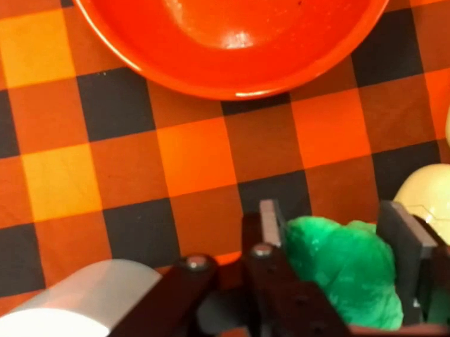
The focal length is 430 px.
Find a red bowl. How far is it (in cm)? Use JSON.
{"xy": [231, 33], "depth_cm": 25.2}
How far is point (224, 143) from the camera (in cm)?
25.5
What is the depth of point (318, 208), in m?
0.255
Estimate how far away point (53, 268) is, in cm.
25.5
